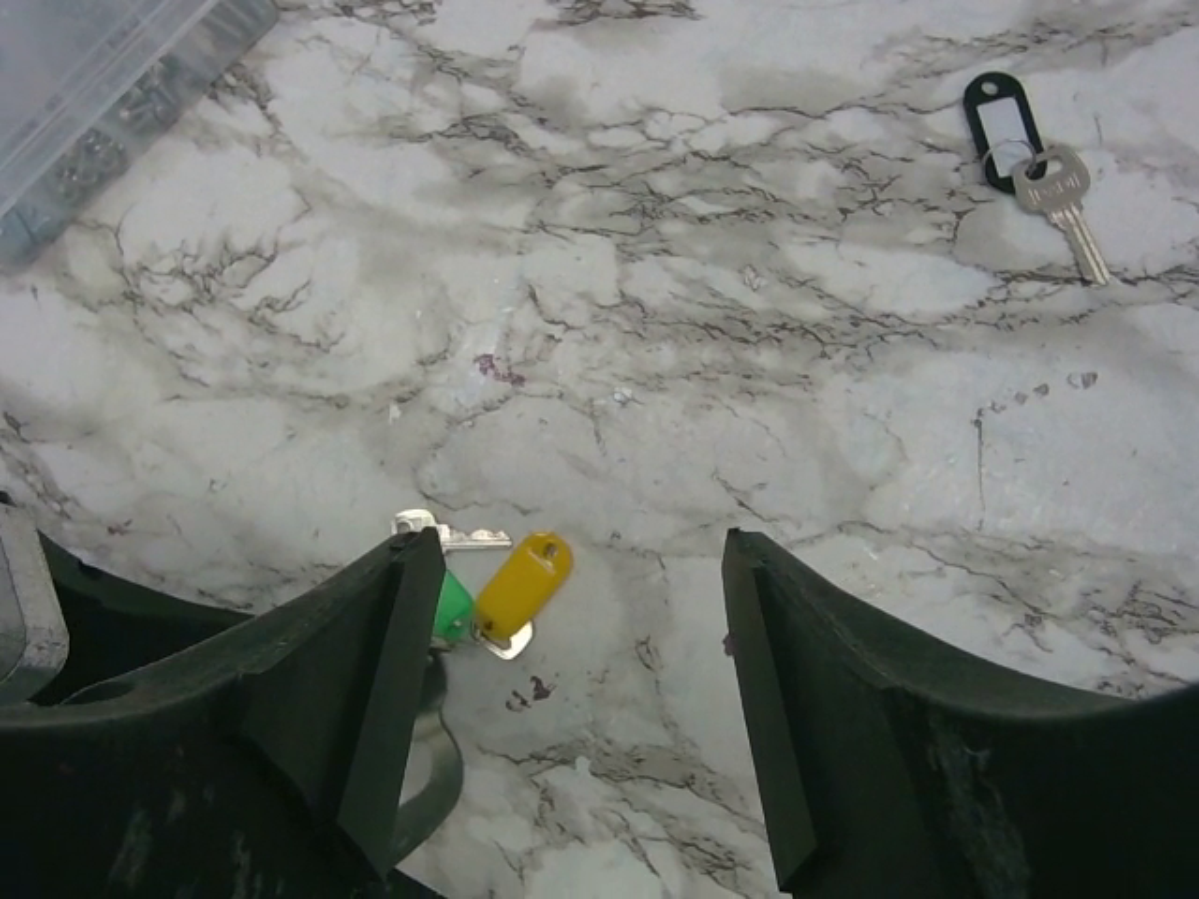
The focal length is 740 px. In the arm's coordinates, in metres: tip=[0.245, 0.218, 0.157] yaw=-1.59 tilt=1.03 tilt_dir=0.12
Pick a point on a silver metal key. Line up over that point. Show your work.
Silver metal key: pixel (1055, 195)
Going straight down, the gripper lands at: (677, 557)
Offset right in the picture ≈ 0.144 m
Offset up in the picture ≈ 0.128 m
Picture right, in the arm's axes = (cos(yaw), sin(yaw)) = (cos(-1.59), sin(-1.59)) = (-0.019, -1.000)
Picture up, in the arm's axes = (-sin(yaw), cos(yaw)) = (1.000, -0.019)
Move = offset right · picture right + offset up · picture up = 0.144 · (-0.019, -1.000) + 0.128 · (1.000, -0.019) = (0.125, -0.146) m
Target = tip + move = (0.245, 0.218) + (0.125, -0.146) = (0.370, 0.072) m
Length of the move = √(0.125² + (-0.146)²) = 0.192 m
Lined up before moving (within 0.02 m)? 0.192 ≥ 0.02, so no
